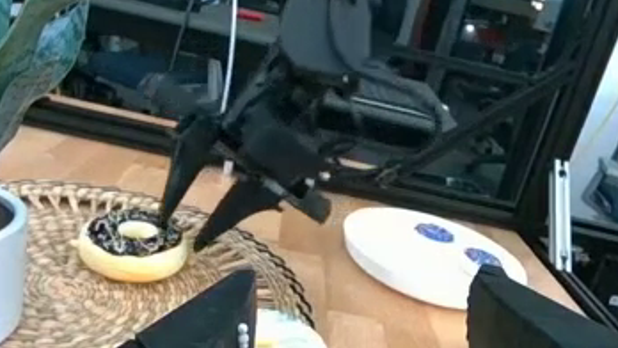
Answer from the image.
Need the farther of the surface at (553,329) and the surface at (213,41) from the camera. surface at (213,41)
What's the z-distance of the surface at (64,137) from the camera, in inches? 29
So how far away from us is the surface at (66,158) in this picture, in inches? 27
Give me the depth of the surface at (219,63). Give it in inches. 43
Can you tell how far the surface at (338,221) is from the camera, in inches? 27
